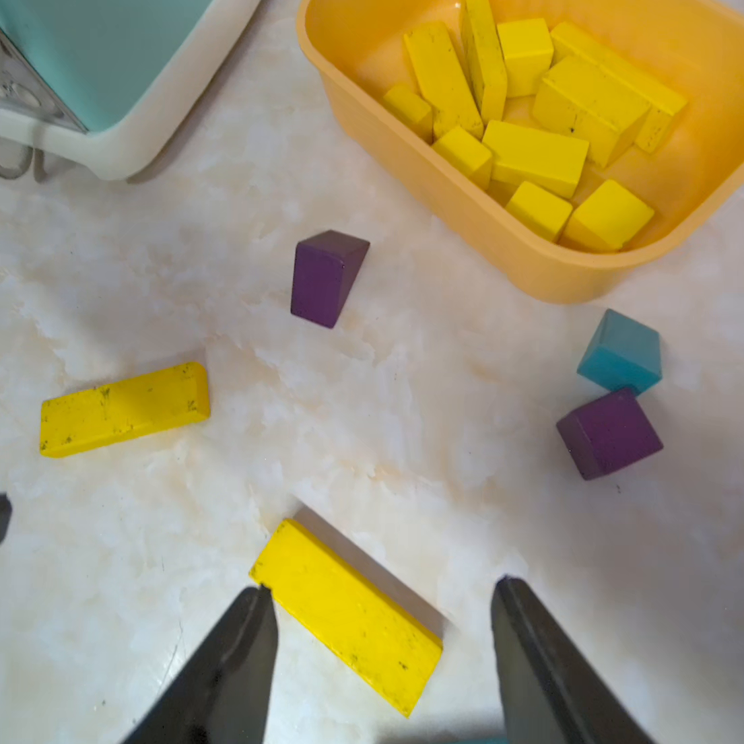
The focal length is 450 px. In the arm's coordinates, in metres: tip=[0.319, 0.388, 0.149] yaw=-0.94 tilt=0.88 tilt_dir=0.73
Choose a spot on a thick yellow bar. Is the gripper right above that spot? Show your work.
Thick yellow bar: at (347, 615)
Where the gripper would land: (416, 583)
Gap right in the image: about -0.031 m
Gap up in the image: about -0.012 m
Image right, in the arm's axes = (cos(yaw), sin(yaw)) = (cos(-0.94), sin(-0.94)) = (0.590, -0.808)
Image up, in the arm's axes = (-sin(yaw), cos(yaw)) = (0.808, 0.590)
Move = gap right * image right + gap up * image up = -0.031 * (0.590, -0.808) + (-0.012) * (0.808, 0.590) = (-0.028, 0.018) m
Goal = tip + move = (0.319, 0.388) + (-0.028, 0.018) = (0.291, 0.406) m
Length of the move = sqrt((-0.028)^2 + 0.018^2) = 0.033 m
Lined up (within 0.02 m)? 0.033 >= 0.02, so no
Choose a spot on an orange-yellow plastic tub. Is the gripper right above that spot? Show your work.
Orange-yellow plastic tub: at (732, 48)
Where the gripper would land: (416, 583)
Gap right in the image: about 0.169 m
Gap up in the image: about 0.235 m
Image right, in the arm's axes = (cos(yaw), sin(yaw)) = (cos(-0.94), sin(-0.94)) = (0.590, -0.808)
Image up, in the arm's axes = (-sin(yaw), cos(yaw)) = (0.808, 0.590)
Move = gap right * image right + gap up * image up = 0.169 * (0.590, -0.808) + 0.235 * (0.808, 0.590) = (0.290, 0.002) m
Goal = tip + move = (0.319, 0.388) + (0.290, 0.002) = (0.609, 0.390) m
Length of the move = sqrt(0.290^2 + 0.002^2) = 0.290 m
Lined up (within 0.02 m)? 0.290 >= 0.02, so no
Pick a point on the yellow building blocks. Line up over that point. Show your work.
Yellow building blocks: at (540, 155)
Where the gripper would land: (416, 583)
Gap right in the image: about 0.079 m
Gap up in the image: about 0.216 m
Image right, in the arm's axes = (cos(yaw), sin(yaw)) = (cos(-0.94), sin(-0.94)) = (0.590, -0.808)
Image up, in the arm's axes = (-sin(yaw), cos(yaw)) = (0.808, 0.590)
Move = gap right * image right + gap up * image up = 0.079 * (0.590, -0.808) + 0.216 * (0.808, 0.590) = (0.221, 0.064) m
Goal = tip + move = (0.319, 0.388) + (0.221, 0.064) = (0.540, 0.452) m
Length of the move = sqrt(0.221^2 + 0.064^2) = 0.230 m
Lined up already (within 0.02 m)? 0.230 >= 0.02, so no
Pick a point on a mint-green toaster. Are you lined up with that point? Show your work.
Mint-green toaster: at (89, 40)
Where the gripper would land: (416, 583)
Gap right in the image: about -0.171 m
Gap up in the image: about 0.254 m
Image right, in the arm's axes = (cos(yaw), sin(yaw)) = (cos(-0.94), sin(-0.94)) = (0.590, -0.808)
Image up, in the arm's axes = (-sin(yaw), cos(yaw)) = (0.808, 0.590)
Move = gap right * image right + gap up * image up = -0.171 * (0.590, -0.808) + 0.254 * (0.808, 0.590) = (0.104, 0.288) m
Goal = tip + move = (0.319, 0.388) + (0.104, 0.288) = (0.423, 0.676) m
Length of the move = sqrt(0.104^2 + 0.288^2) = 0.306 m
Lined up (within 0.02 m)? 0.306 >= 0.02, so no
